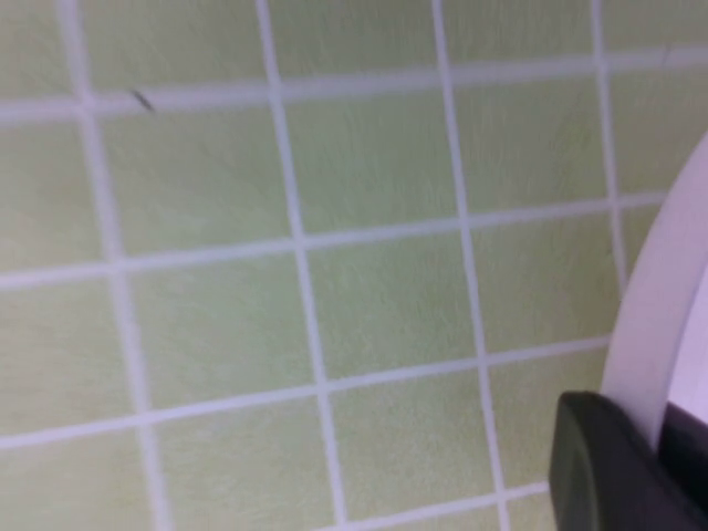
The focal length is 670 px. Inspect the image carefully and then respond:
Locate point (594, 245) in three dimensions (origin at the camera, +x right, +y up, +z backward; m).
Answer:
(0.080, 0.010, -0.221)

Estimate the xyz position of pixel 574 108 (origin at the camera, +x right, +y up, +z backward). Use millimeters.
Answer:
(73, 54, -220)

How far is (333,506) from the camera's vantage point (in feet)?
0.673

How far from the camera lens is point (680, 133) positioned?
8.91 inches

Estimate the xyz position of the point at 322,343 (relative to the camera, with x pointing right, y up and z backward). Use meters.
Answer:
(-0.008, -0.021, -0.206)

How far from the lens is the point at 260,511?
7.94 inches

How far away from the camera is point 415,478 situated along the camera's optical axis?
0.209 meters

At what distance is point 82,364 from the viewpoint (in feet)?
0.640

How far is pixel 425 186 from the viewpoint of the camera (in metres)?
0.212

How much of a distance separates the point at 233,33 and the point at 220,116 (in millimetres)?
25

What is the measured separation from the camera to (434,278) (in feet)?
0.696

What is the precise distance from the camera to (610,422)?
98 millimetres

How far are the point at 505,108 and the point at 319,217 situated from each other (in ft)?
0.230

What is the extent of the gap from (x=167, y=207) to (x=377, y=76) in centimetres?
7.6

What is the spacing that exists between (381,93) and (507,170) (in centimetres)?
4.8

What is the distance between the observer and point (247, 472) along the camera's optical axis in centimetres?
20.1

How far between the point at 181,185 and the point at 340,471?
9.9cm

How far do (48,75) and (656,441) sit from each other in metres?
0.182
